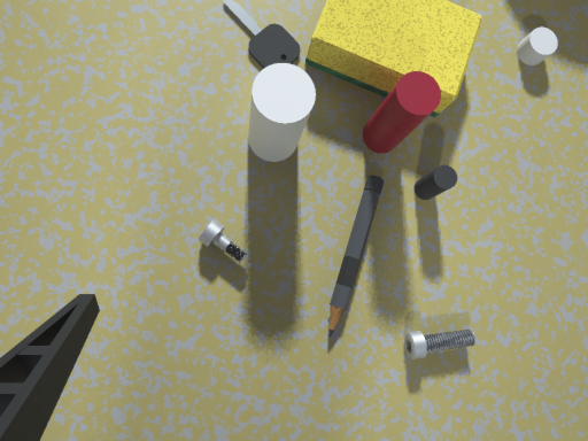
- How far is point <55, 103> from where the picture was taken?
- 28.5 centimeters.
- how far is it point <240, 407> to the key at <267, 39>
- 22.3 centimeters.
- which one is more distant the bolt at <221, 240> or the cylinder at <279, 110>
- The bolt.
